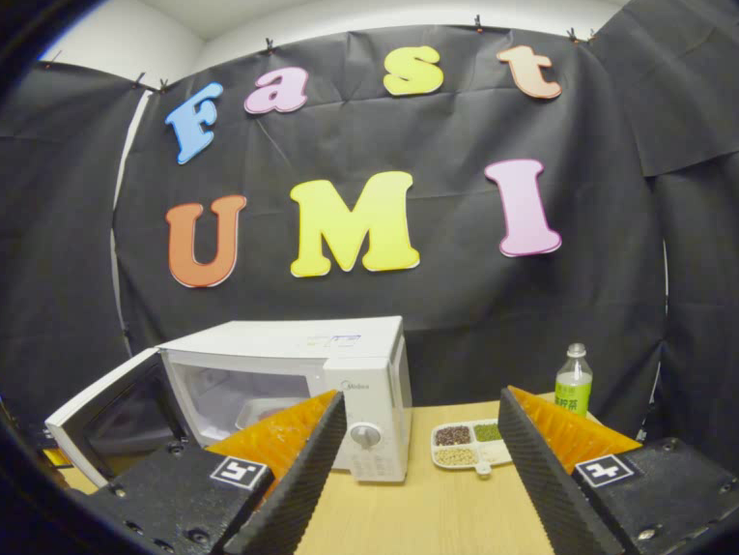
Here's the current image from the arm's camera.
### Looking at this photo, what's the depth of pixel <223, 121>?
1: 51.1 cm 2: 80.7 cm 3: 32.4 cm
2

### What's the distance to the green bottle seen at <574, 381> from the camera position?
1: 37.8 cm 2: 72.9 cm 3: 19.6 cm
1

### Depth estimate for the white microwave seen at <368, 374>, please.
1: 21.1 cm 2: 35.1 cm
2

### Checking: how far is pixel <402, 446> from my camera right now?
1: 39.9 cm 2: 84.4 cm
1

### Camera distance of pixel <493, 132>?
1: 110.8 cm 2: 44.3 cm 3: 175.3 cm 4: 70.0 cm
4

